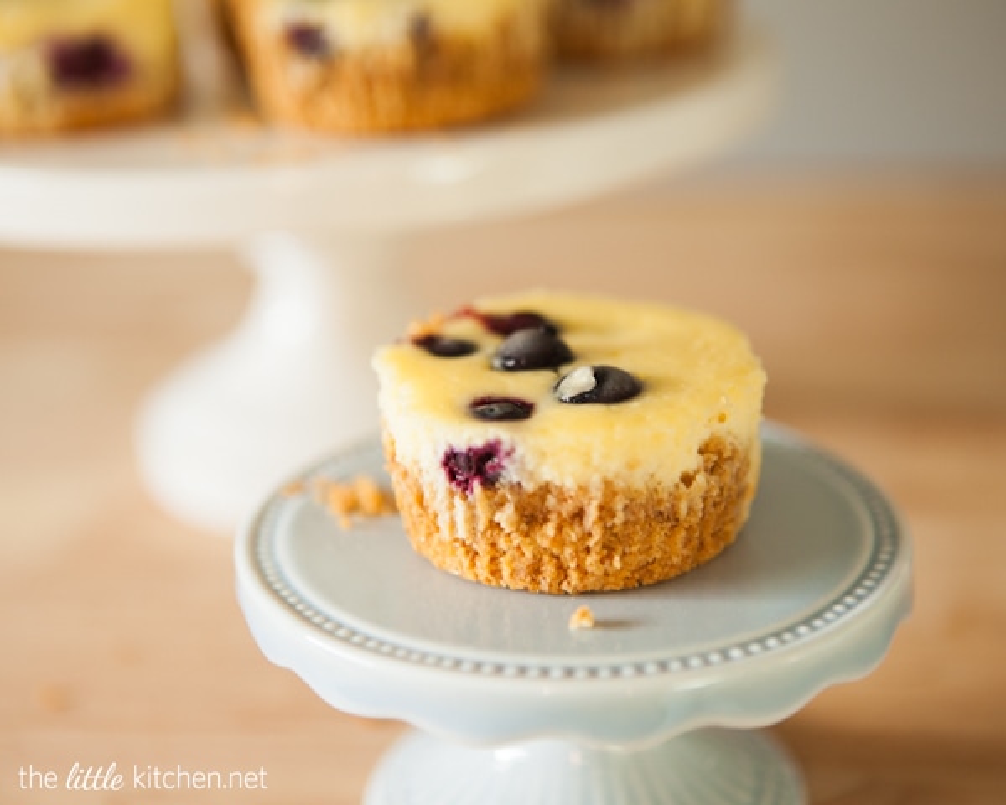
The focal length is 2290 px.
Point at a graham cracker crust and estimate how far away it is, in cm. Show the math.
Pixel: (582, 525)
Edges: (411, 539), (746, 515)
Span in the image = √((746 − 411)² + (539 − 515)²) = 336 px
Physical span ≈ 6.0 cm
Depth = focal length × physical span / span in the image = 2290 × 6.0 / 336 = 40.9 cm
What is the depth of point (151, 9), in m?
0.57
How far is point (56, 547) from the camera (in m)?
0.58
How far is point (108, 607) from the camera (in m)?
0.55
